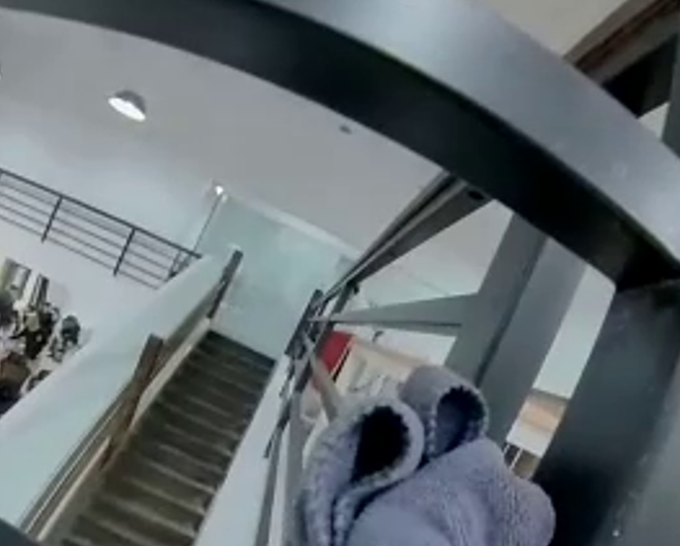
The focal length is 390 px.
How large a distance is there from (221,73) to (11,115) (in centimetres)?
436.8

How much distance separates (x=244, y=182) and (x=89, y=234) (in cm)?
283.6

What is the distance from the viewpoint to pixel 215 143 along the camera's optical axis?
6.601 m

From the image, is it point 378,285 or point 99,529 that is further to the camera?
point 378,285

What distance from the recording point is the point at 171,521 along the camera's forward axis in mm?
3356

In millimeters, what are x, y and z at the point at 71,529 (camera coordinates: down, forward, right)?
(2374, 2827, -2718)

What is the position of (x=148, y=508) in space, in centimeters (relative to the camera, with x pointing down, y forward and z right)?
(240.4, 337.2, -207.8)

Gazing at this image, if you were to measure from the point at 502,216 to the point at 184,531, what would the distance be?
6208 millimetres

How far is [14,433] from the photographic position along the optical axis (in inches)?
75.55

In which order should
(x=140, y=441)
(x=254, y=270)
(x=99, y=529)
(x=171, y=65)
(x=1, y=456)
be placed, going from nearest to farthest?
(x=1, y=456), (x=99, y=529), (x=140, y=441), (x=171, y=65), (x=254, y=270)

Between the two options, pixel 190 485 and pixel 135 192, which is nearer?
pixel 190 485

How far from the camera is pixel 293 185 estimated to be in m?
6.754

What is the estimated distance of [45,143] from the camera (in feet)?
20.803

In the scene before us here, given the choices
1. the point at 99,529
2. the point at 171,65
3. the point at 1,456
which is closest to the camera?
the point at 1,456

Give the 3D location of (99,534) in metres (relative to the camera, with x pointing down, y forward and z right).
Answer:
(2.467, 2.920, -2.451)

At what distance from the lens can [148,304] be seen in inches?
146.72

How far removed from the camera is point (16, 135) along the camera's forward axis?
627.0 centimetres

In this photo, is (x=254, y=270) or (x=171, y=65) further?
(x=254, y=270)

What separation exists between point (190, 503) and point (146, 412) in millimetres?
1327

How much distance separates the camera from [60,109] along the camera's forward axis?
629.2cm

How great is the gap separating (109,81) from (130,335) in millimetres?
5056

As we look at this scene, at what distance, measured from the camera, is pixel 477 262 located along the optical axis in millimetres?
6617

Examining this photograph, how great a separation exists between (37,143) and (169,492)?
22.087 feet
